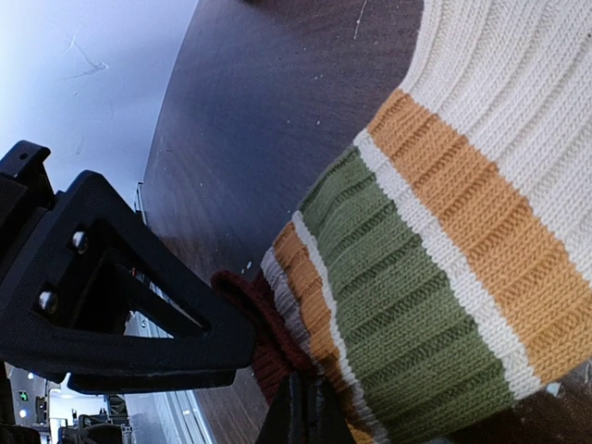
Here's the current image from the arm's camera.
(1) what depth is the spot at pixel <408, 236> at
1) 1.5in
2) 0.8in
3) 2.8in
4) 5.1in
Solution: 3
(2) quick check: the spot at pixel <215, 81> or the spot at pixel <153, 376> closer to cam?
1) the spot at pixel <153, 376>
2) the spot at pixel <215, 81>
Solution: 1
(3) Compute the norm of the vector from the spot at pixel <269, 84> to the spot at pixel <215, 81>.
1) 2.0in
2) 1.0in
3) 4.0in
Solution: 3
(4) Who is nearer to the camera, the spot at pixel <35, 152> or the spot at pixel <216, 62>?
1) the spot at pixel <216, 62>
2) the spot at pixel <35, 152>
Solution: 2
